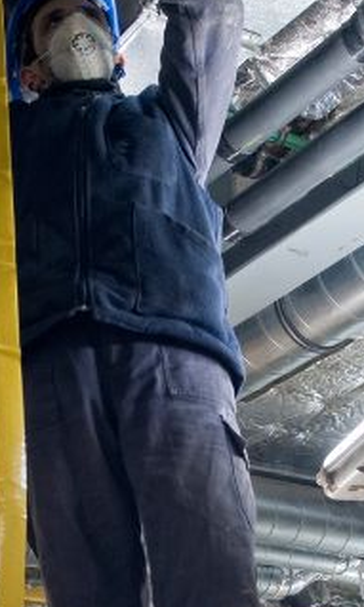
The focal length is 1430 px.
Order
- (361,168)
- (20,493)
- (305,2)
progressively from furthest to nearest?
(361,168)
(305,2)
(20,493)

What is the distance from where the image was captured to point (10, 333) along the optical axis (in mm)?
1504

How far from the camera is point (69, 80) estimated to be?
2.13 meters

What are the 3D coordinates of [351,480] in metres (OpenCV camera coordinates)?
(0.46, 0.48, 3.90)

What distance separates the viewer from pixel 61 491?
1814mm

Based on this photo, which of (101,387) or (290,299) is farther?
(290,299)

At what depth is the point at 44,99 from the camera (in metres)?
2.10

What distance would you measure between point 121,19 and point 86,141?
86 cm

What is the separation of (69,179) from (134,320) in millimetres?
256

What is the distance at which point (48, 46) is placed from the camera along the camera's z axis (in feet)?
7.12

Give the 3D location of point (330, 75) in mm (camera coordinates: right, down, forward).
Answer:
(294, -453, 2850)

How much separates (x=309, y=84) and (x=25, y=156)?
1.01 metres

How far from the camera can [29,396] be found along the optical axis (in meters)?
1.87

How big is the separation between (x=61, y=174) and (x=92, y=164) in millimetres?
46

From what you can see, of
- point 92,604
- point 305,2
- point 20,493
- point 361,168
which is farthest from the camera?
point 361,168

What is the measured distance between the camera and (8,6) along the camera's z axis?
113 inches

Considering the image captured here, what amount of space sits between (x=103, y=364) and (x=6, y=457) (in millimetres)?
428

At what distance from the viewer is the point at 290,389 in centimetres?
488

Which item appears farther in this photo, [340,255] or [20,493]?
[340,255]

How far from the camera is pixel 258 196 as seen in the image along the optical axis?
317cm

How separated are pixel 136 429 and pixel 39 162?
1.45 ft

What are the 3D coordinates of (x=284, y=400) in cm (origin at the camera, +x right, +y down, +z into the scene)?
(36, 34, 497)
